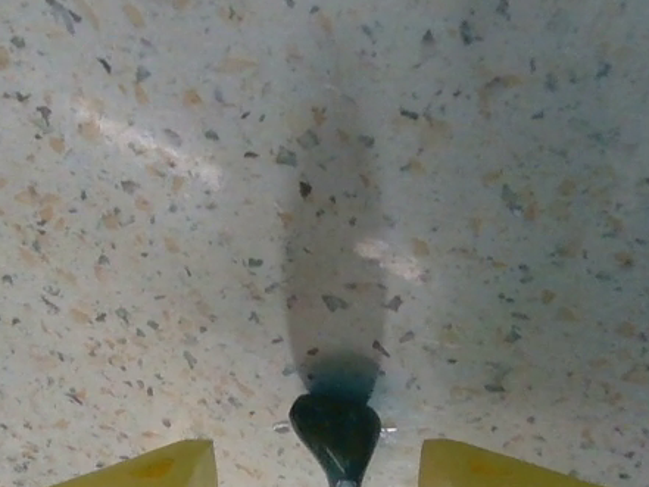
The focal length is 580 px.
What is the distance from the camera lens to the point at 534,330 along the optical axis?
0.09 m

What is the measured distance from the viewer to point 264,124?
82mm

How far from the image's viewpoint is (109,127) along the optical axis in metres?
0.09

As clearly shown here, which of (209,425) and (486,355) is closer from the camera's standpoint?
(486,355)

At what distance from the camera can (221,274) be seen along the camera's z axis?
3.84 inches

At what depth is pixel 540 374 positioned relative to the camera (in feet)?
0.32

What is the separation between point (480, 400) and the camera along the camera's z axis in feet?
0.34

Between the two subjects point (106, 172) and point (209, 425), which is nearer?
point (106, 172)

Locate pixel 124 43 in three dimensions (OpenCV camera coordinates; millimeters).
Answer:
(-28, -28, 80)

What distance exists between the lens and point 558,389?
9.8 centimetres

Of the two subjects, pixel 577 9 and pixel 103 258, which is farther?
pixel 103 258

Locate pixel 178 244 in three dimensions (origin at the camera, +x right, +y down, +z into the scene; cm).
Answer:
(-2.4, 0.0, 9.6)

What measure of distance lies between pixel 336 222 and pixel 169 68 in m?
0.03

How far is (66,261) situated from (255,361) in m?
0.04

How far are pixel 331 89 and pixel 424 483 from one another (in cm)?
6.1

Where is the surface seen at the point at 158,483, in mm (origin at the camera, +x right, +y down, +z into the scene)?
(-22, 31, 73)

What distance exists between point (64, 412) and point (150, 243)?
0.182ft

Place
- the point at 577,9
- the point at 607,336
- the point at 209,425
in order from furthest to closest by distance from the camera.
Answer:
the point at 209,425 > the point at 607,336 > the point at 577,9

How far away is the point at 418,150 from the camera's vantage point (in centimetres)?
8.0

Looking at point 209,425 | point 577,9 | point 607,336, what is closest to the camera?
point 577,9

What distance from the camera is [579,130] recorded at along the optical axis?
0.07m

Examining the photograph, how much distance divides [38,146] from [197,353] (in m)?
0.05

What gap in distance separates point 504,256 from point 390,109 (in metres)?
0.03
